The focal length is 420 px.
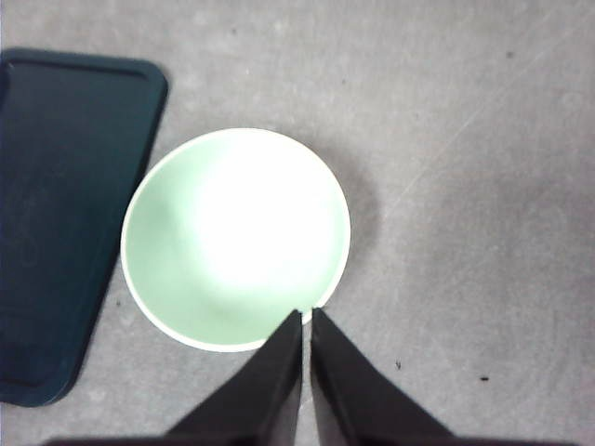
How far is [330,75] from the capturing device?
13.41 inches

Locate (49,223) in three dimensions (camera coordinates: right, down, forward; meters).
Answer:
(-0.190, 0.001, 0.314)

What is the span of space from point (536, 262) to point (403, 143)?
124 mm

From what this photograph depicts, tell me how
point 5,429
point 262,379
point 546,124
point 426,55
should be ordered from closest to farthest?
1. point 262,379
2. point 5,429
3. point 546,124
4. point 426,55

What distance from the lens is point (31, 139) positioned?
337 mm

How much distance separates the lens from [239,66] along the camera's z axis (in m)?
0.349

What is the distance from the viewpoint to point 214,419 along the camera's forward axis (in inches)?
2.79

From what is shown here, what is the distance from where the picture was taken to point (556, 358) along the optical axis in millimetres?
266

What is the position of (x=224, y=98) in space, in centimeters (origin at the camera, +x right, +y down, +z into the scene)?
(-6.5, -10.0, 34.1)

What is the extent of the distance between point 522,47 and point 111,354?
1.256 ft

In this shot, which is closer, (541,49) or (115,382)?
(115,382)

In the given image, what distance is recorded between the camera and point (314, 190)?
29.4 cm

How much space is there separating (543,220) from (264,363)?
10.57 inches

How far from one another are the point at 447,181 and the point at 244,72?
0.604ft

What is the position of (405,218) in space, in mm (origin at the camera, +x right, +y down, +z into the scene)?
(72, -2, 300)

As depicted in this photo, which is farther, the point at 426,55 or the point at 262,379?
the point at 426,55

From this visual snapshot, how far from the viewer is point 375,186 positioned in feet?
1.015

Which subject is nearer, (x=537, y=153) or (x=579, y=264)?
(x=579, y=264)

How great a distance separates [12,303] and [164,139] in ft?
0.522

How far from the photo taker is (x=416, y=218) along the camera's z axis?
30.0cm

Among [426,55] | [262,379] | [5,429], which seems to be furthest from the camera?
[426,55]

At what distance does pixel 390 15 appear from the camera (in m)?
0.355

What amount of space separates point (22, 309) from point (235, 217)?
6.33 inches
